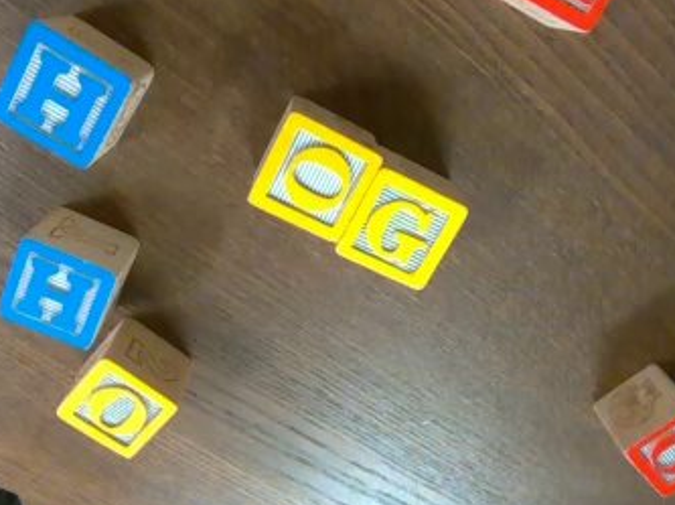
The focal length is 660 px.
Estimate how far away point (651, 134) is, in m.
0.22
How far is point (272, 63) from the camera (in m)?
0.21
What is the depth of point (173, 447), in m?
0.27
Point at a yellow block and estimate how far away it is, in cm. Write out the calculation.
Position in the image: (408, 222)
Opposite edges: (356, 207), (445, 251)
Span in pixels = sqrt((445 - 356)^2 + (251 - 207)^2) = 99 px
Physical span: about 3.1 cm
Distance from the camera = focal length * physical span / span in pixels = 660 * 3.1 / 99 = 20.7 cm
